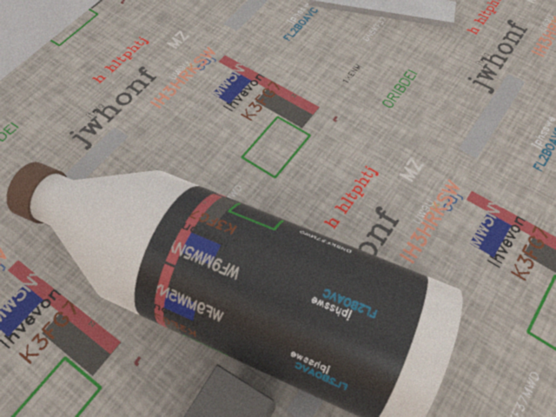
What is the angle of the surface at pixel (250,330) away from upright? 42°
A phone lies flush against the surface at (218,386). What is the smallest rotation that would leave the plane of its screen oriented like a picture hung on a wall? 90°
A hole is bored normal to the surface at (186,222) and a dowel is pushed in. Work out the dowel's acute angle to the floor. 83°
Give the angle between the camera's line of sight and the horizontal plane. 63°
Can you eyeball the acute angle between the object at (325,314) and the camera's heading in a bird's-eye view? 66°
